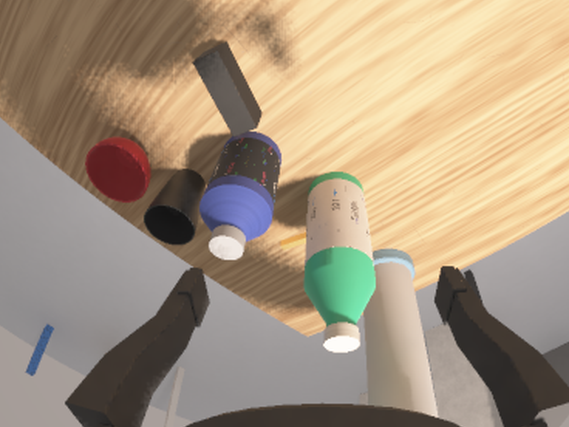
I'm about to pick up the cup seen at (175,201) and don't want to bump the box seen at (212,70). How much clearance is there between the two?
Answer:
8.7 centimetres
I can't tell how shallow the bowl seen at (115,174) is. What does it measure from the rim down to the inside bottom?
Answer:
4.0 centimetres
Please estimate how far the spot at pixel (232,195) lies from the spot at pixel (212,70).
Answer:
11.6 centimetres
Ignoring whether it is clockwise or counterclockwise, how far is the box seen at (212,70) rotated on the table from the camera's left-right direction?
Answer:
67 degrees
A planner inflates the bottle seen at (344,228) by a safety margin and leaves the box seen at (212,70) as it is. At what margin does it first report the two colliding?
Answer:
10.2 centimetres
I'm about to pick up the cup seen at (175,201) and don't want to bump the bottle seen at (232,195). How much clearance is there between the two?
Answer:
2.8 centimetres
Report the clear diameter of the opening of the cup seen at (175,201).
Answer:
5.9 centimetres
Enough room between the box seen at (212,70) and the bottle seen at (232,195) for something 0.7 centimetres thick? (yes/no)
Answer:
Yes
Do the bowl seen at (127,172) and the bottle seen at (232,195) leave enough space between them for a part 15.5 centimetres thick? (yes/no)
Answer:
No
